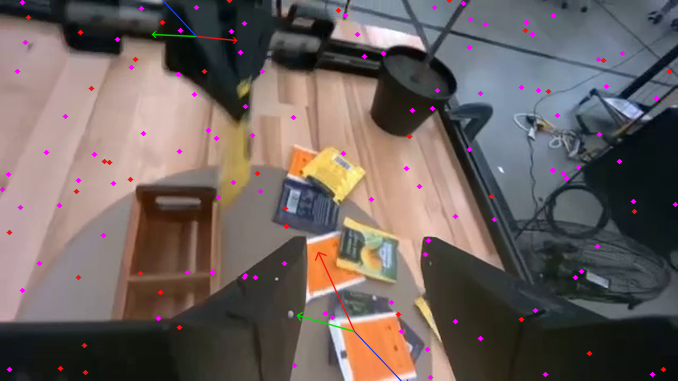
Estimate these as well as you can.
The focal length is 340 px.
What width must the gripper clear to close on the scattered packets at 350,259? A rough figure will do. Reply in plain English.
Looks like 7 centimeters.

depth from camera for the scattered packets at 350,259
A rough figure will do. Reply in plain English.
About 39 centimeters from the camera.

